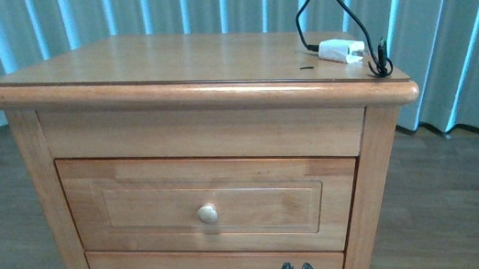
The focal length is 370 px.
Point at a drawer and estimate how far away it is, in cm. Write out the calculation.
Pixel: (129, 204)
Edge pixels: (69, 205), (350, 204)
Apparent span = √((350 − 69)² + (205 − 204)²) = 281 px
Actual span ≈ 37.2 cm
Depth = focal length × actual span ÷ apparent span = 370 × 37.2 ÷ 281 = 49.0 cm
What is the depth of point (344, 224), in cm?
49.0
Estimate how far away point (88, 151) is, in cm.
44.5
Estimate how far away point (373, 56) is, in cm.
43.3
